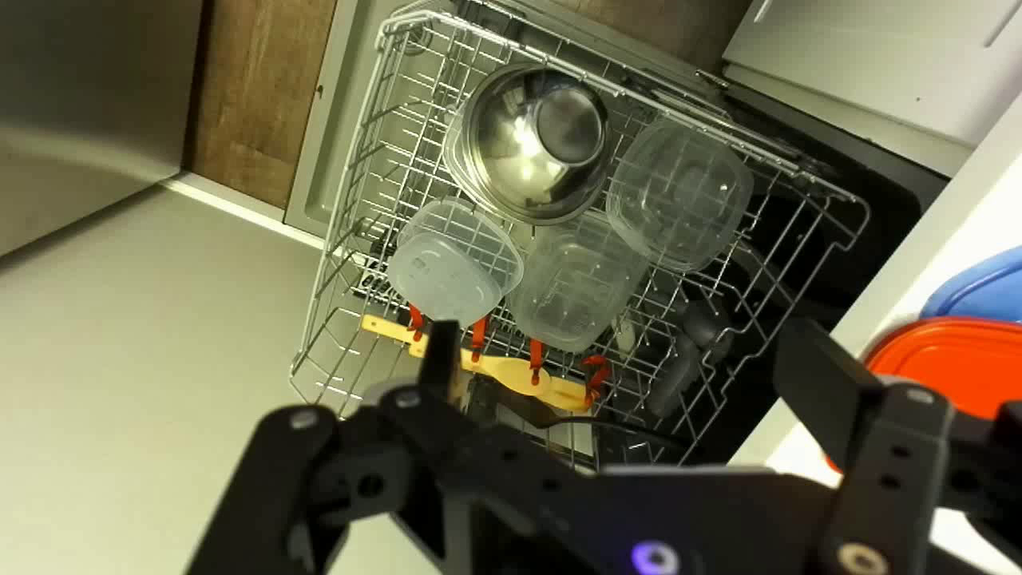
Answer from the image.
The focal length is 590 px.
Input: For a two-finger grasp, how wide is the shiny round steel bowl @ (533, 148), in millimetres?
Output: approx. 177 millimetres
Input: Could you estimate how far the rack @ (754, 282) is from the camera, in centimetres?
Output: approx. 75.4 centimetres
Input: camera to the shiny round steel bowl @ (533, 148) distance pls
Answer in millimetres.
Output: approx. 641 millimetres
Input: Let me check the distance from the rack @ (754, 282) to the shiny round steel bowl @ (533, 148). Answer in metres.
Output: approx. 0.341 metres
